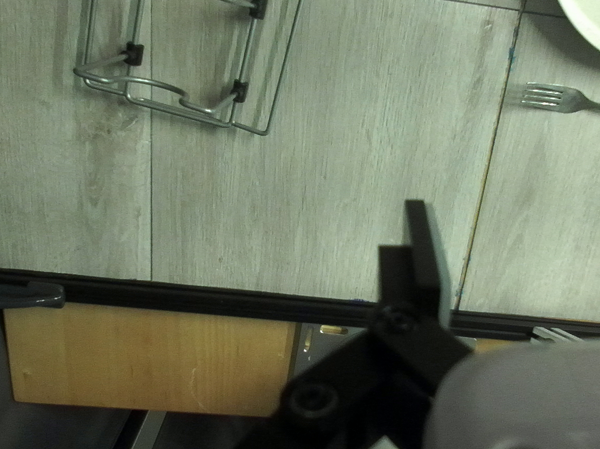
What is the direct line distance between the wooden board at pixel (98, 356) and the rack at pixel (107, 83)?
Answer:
Straight line: 11.1 inches.
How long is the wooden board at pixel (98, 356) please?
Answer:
Around 11.2 inches, longest side.
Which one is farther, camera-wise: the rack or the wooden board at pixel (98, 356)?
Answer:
Farther: the wooden board
